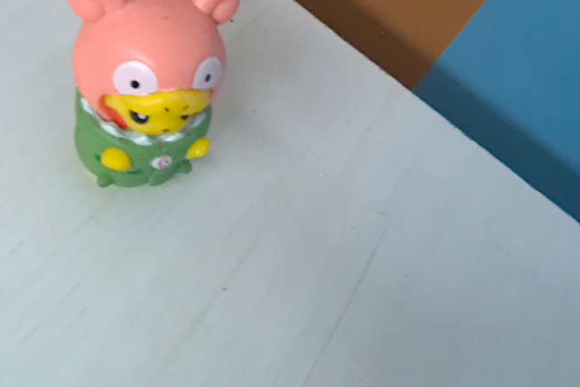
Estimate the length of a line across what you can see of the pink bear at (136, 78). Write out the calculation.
Real size ≈ 3.8 cm
Opposite edges: (75, 76), (221, 83)
Size in pixels = √((221 - 75)² + (83 - 76)²) = 146 px
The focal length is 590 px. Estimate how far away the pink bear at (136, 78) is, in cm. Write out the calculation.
Depth = focal length · real size / size in pixels = 590 · 3.8 / 146 = 15.4 cm
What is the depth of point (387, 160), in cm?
23.4
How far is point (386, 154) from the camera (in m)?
0.235
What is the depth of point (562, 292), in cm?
22.7
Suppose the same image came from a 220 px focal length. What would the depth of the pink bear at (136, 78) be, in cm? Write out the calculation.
Depth = focal length · real size / size in pixels = 220 · 3.8 / 146 = 5.7 cm
